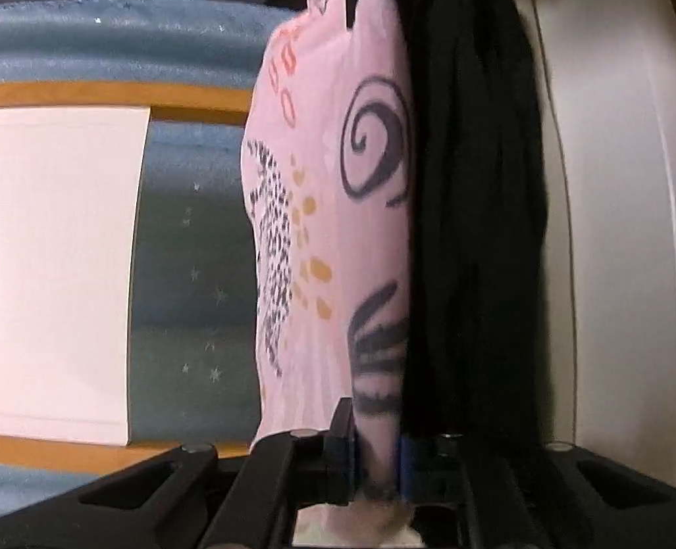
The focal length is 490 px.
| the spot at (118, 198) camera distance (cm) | 44.0 |
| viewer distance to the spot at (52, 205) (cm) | 41.5 |
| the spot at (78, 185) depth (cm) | 42.7 |
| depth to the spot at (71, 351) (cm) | 40.0 |
